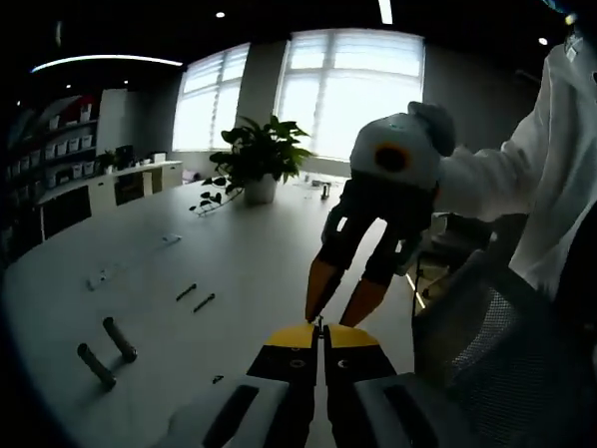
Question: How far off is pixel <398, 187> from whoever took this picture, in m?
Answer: Roughly 0.156 metres.

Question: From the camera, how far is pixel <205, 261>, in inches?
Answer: Roughly 16.9 inches.

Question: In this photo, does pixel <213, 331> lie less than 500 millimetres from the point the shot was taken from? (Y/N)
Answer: Y.

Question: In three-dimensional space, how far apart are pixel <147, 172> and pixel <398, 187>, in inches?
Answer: Roughly 151.7 inches.

